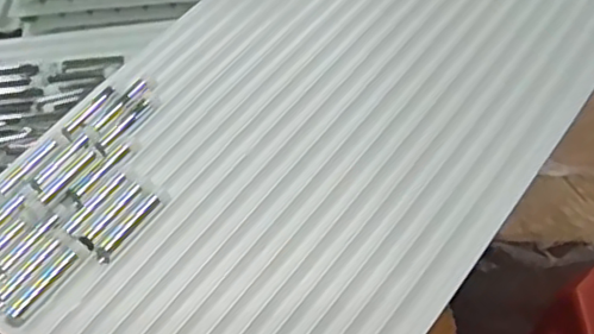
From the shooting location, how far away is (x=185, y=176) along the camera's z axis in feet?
1.669

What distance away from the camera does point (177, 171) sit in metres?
0.512

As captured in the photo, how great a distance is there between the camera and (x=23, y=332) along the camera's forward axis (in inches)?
17.46

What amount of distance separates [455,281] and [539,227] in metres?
0.491

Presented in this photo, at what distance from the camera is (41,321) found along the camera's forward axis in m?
0.447

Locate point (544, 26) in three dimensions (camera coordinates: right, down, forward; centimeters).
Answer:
(20.7, -11.6, 61.5)

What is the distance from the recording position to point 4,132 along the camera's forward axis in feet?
1.929

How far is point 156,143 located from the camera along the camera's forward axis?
53.4cm

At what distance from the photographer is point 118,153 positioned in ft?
1.737

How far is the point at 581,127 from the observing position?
1.024 metres

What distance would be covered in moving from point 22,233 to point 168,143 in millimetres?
121

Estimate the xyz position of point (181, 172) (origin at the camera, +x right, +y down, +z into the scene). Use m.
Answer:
(-0.082, 0.005, 0.512)

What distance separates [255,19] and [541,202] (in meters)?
0.482

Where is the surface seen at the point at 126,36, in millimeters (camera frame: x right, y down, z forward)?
(-159, -120, 688)

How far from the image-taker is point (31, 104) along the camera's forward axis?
611 millimetres
